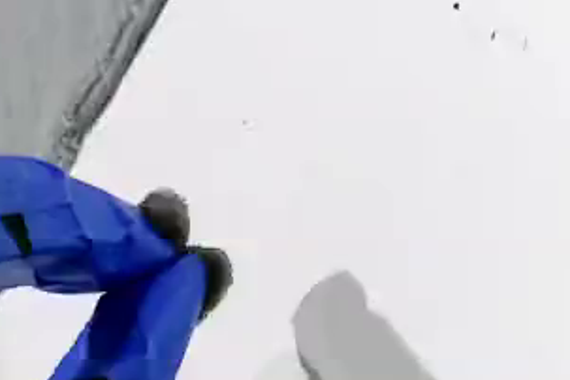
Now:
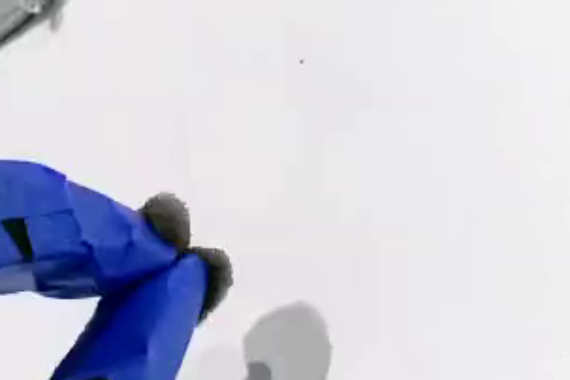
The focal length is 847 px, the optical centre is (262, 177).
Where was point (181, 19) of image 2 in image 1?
[155, 136]
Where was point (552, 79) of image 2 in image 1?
[437, 16]
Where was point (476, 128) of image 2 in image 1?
[398, 85]
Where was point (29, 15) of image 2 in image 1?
hidden
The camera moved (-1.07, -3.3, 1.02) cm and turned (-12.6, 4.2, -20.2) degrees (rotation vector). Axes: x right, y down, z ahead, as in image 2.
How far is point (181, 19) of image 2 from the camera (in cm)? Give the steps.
In image 1: (155, 136)
Lens distortion: small
With the camera's turn undone = (155, 136) rotated by (12.6, -4.2, 20.2) degrees = (142, -102)
Parallax in y = -102 - 19 = -121 px
Pixels from centre = -102 - 177 = -279 px
Depth = (focal length × move down - pixels from centre × move ahead) / parallax = (847 × (-3.3) - (-279) × 1.02) / (-121) = (-2795.1 - (-284.58)) / (-121) = -2510.52 / (-121) = 20.7 cm
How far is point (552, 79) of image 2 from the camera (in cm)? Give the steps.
In image 1: (437, 16)
Lens distortion: small
With the camera's turn undone = (437, 16) rotated by (12.6, -4.2, 20.2) degrees = (463, -116)
Parallax in y = -116 - 79 = -195 px
Pixels from centre = -116 - 177 = -293 px
Depth = (focal length × move down - pixels from centre × move ahead) / parallax = (847 × (-3.3) - (-293) × 1.02) / (-195) = (-2795.1 - (-298.86)) / (-195) = -2496.24 / (-195) = 12.8 cm
